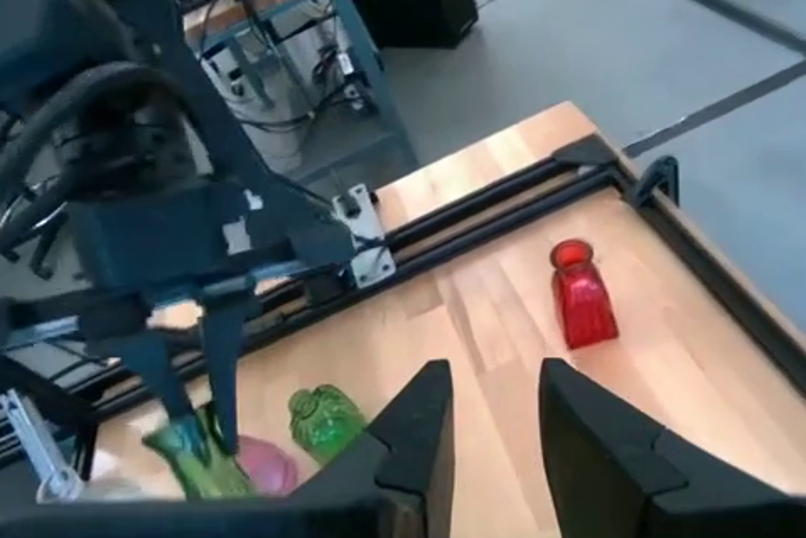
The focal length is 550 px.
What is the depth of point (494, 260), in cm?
64.9
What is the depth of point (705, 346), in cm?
49.9
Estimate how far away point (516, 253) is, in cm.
64.5
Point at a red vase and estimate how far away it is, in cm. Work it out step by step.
Position in the image: (582, 299)
Edge pixels: (555, 299), (604, 285)
Span in pixels = √((604 − 555)² + (299 − 285)²) = 51 px
Actual span ≈ 4.5 cm
Depth = focal length × actual span ÷ span in pixels = 550 × 4.5 ÷ 51 = 48.5 cm
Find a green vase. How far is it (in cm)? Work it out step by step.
Position in the image: (327, 424)
Edge pixels: (297, 442), (345, 395)
Span in pixels = √((345 − 297)² + (442 − 395)²) = 67 px
Actual span ≈ 6.3 cm
Depth = focal length × actual span ÷ span in pixels = 550 × 6.3 ÷ 67 = 51.7 cm
